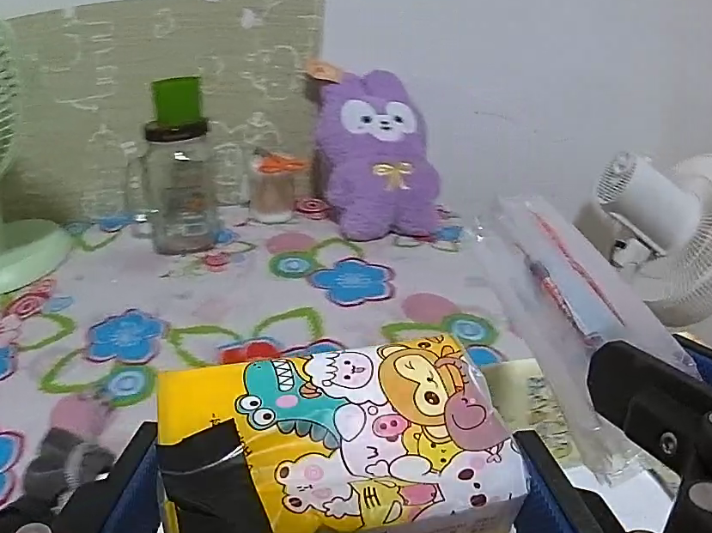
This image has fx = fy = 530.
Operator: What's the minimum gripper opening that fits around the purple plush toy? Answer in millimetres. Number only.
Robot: 116
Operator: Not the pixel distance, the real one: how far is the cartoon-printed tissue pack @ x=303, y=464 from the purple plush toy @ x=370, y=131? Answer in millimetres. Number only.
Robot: 536
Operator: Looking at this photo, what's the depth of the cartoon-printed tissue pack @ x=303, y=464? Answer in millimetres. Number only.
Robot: 102
